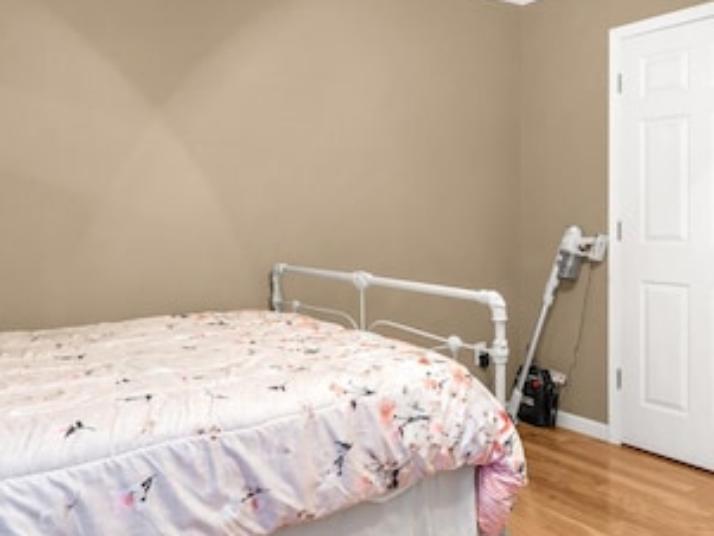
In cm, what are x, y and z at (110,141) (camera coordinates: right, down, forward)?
(-98, -51, 265)

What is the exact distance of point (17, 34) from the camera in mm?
2444

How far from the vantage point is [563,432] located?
3.64m

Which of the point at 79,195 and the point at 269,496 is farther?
the point at 79,195

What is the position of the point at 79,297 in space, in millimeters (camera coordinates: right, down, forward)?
(-1080, 109, 2641)

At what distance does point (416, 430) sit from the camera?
66.4 inches

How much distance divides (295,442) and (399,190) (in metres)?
2.10

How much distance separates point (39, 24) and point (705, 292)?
297cm

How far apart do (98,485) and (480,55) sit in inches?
121

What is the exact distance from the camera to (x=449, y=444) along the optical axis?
1.74 metres

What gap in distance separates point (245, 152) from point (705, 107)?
79.5 inches

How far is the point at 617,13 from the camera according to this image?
3295mm

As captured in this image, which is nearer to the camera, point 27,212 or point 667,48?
point 27,212

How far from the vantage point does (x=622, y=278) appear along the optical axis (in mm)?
3395

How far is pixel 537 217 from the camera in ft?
12.3

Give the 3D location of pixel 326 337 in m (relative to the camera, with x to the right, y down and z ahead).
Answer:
(-0.10, 0.21, 2.14)

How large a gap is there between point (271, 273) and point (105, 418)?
5.73ft

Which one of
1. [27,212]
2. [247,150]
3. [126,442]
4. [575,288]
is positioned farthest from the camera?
[575,288]

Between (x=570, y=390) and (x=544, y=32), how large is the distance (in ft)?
6.27

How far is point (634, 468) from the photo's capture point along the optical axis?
3.15 meters

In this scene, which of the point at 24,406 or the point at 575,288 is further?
the point at 575,288

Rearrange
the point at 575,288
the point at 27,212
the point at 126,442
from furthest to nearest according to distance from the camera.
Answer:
the point at 575,288 → the point at 27,212 → the point at 126,442

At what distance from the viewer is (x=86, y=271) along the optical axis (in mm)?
2646
